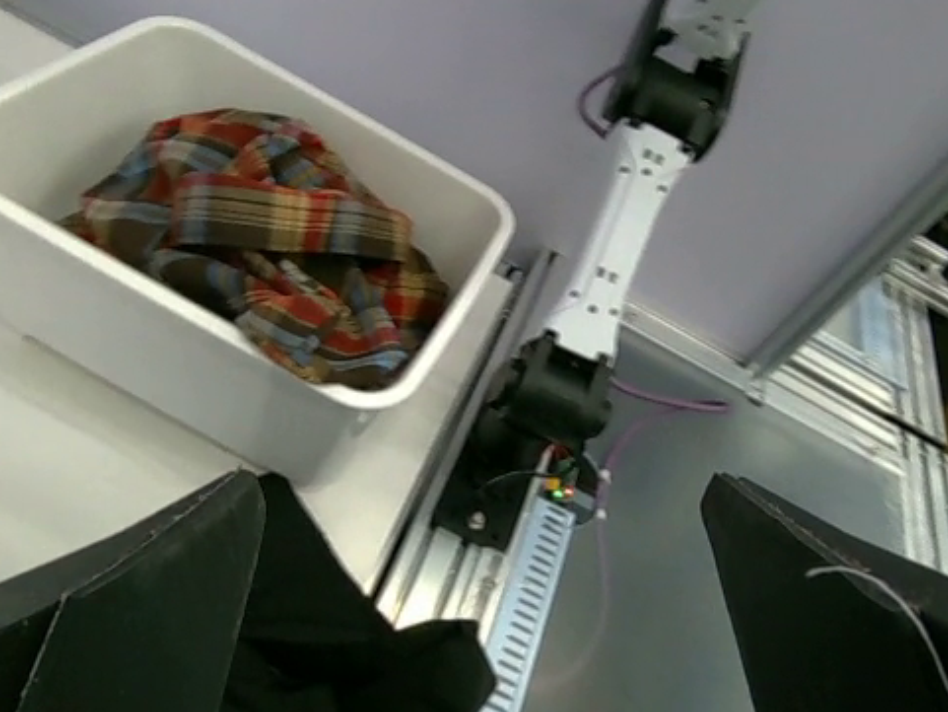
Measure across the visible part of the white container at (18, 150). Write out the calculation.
Actual size ≈ 29.1 cm
Edges: (108, 379), (282, 70)
Size in pixels = √((282 - 108)² + (379 - 70)²) = 355 px
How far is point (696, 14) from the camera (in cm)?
58.4
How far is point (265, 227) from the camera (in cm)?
49.9
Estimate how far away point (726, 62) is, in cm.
62.2
